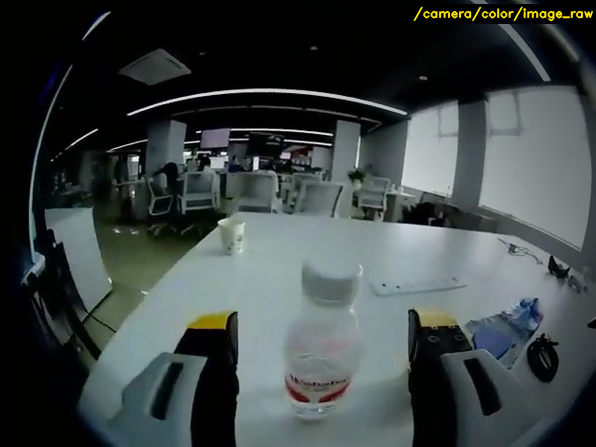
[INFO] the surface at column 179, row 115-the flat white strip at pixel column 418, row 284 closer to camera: flat white strip at pixel column 418, row 284
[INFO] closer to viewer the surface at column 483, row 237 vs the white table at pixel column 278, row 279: white table at pixel column 278, row 279
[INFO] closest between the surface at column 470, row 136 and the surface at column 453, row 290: surface at column 453, row 290
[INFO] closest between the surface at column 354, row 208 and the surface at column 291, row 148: surface at column 354, row 208
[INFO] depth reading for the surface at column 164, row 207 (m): 2.08
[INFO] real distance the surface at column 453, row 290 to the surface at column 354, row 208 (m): 2.86
